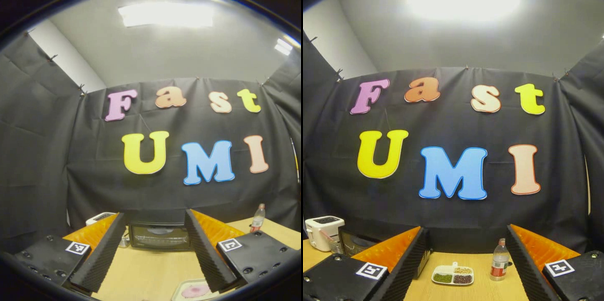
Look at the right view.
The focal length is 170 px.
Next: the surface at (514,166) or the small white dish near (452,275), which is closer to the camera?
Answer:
The small white dish near (452,275)
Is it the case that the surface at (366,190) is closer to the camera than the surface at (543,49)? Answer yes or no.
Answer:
Yes
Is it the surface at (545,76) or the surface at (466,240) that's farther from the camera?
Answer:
The surface at (545,76)
